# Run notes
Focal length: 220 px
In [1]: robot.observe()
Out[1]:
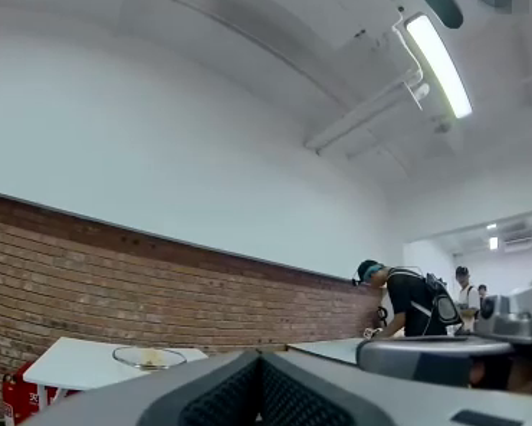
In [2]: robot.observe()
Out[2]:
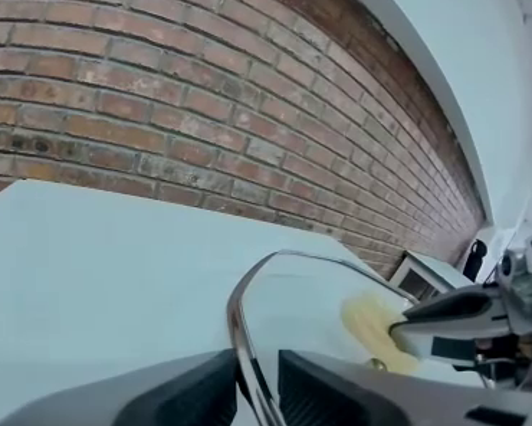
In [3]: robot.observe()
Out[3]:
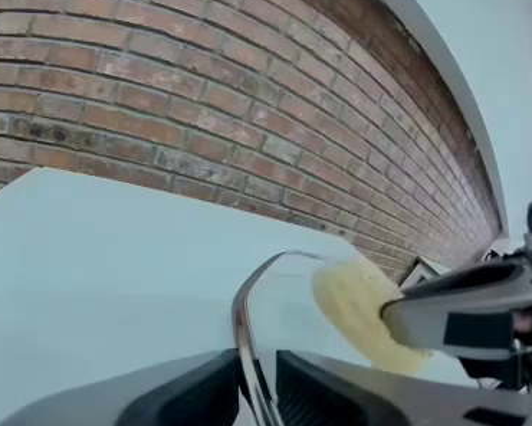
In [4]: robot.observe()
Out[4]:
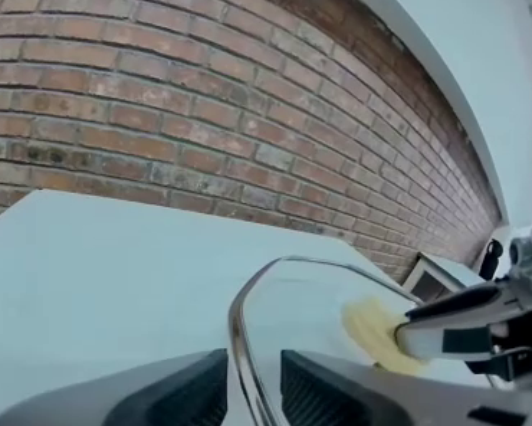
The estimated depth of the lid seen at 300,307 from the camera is 0.28 meters.
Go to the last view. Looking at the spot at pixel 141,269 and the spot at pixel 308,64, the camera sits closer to the spot at pixel 141,269.
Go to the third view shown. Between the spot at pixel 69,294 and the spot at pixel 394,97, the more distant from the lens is the spot at pixel 394,97.
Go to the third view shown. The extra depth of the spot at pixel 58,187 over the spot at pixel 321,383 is 0.20 meters.
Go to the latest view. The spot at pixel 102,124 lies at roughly 0.42 meters from the camera.
